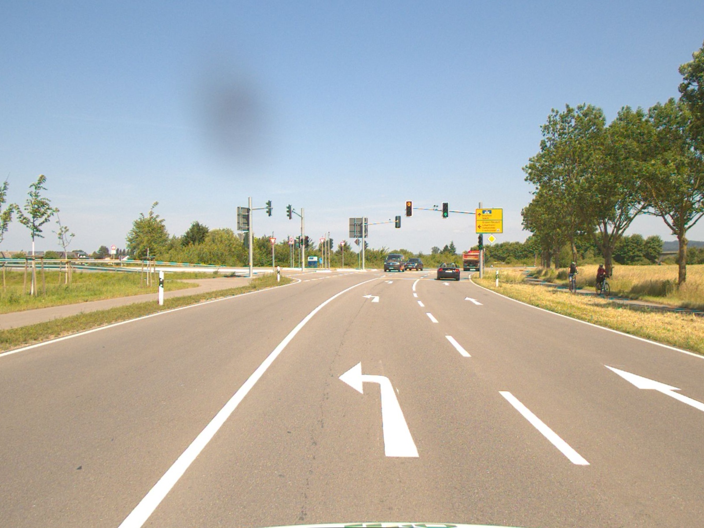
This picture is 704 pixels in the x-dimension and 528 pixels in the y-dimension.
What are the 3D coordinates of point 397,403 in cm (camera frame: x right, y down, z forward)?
(48, 143, 762)

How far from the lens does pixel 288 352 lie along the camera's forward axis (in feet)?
38.0

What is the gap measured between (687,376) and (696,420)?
9.60ft

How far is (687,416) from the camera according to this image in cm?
716

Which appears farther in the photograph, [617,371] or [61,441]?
[617,371]

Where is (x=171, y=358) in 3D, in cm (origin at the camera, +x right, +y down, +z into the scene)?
(-273, 137, 1082)

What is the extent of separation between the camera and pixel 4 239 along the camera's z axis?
128 feet

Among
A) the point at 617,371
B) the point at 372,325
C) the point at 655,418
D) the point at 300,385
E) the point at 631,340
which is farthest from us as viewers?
the point at 372,325

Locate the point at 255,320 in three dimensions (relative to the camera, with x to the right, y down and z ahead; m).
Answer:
(-2.36, 1.31, 17.43)

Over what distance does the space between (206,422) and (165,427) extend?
38 centimetres

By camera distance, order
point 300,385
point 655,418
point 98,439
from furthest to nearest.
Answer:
point 300,385 > point 655,418 > point 98,439

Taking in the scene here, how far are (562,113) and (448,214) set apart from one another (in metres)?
13.5

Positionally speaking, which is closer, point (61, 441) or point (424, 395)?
point (61, 441)

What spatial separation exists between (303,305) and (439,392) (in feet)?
48.4

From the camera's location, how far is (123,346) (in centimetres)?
1225

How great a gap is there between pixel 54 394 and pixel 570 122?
48.7 meters

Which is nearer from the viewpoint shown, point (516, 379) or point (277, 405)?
point (277, 405)

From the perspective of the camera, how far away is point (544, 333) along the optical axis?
15088 mm

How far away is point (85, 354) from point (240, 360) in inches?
98.2

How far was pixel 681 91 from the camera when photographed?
2420 cm

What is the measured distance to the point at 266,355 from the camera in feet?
36.7

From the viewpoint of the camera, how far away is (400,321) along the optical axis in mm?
17583

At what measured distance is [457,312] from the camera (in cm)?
2056
